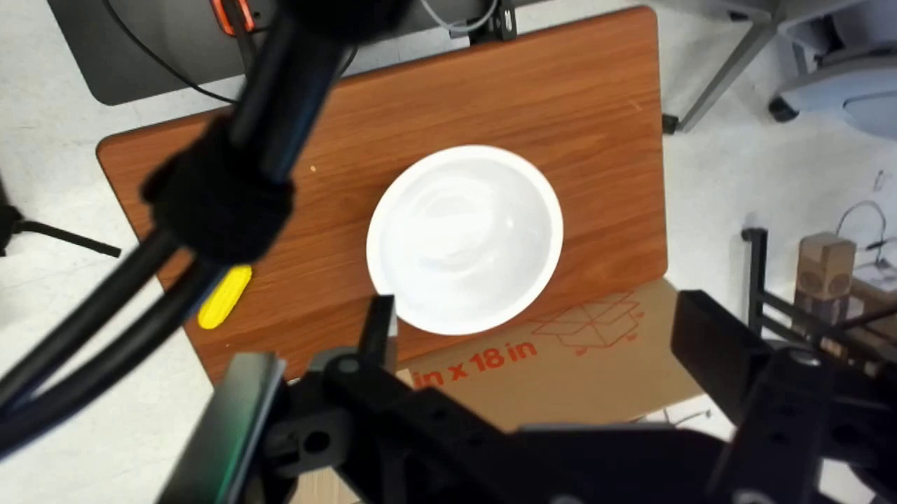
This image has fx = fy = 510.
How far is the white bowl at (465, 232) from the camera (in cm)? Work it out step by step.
Actual size ≈ 19.8 cm
Edge pixels: (406, 171), (525, 307)
Apparent size = √((525 − 406)² + (307 − 171)²) = 181 px
Depth = focal length × actual size ÷ apparent size = 510 × 19.8 ÷ 181 = 55.8 cm
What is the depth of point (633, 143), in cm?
60.0
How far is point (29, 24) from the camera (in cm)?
97.3
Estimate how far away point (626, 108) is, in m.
0.585
